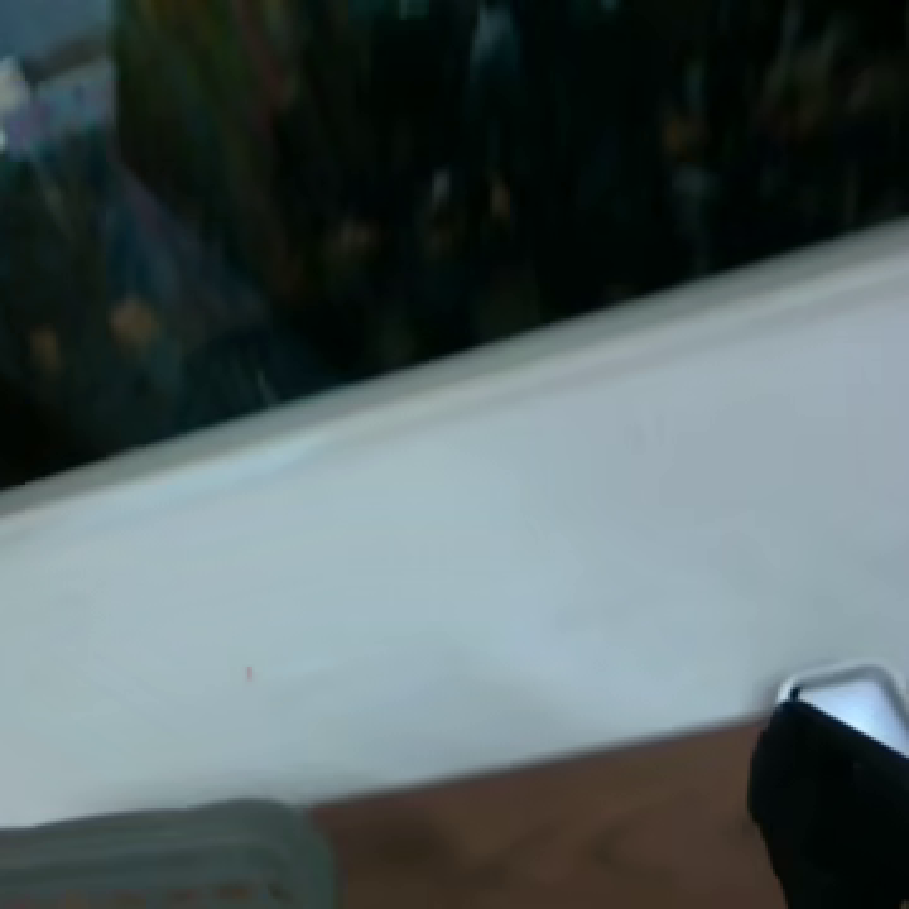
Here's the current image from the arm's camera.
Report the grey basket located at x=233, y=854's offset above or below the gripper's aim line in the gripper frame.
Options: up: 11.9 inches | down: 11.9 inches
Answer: down: 11.9 inches
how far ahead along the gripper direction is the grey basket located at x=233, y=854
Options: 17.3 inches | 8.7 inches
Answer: 8.7 inches
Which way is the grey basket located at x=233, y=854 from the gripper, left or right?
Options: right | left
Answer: left
